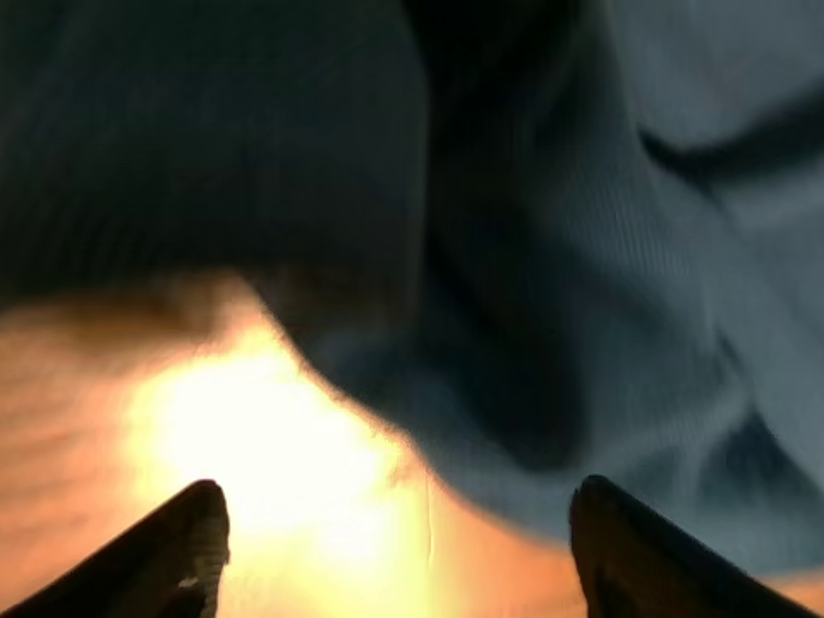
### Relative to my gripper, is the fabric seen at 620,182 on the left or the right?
Right, judging by the image.

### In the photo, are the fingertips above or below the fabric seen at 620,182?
The fingertips appear below the fabric seen at 620,182 in the photo.

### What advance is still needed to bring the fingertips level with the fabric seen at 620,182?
60 mm or so.

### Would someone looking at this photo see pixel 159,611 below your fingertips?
Yes.

